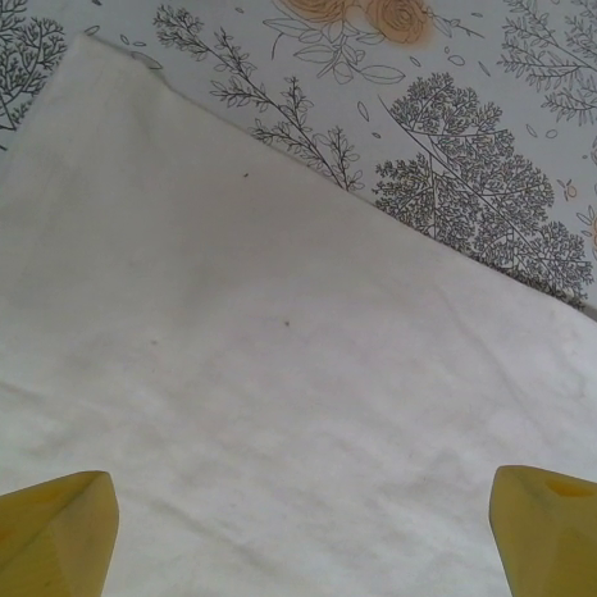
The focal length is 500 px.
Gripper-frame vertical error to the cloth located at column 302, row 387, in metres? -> down 0.038
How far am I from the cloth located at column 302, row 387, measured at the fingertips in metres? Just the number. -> 0.096
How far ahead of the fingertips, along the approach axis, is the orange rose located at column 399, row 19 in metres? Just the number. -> 0.183
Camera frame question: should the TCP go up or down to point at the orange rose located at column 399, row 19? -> up
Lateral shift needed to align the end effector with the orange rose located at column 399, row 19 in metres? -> right 0.044
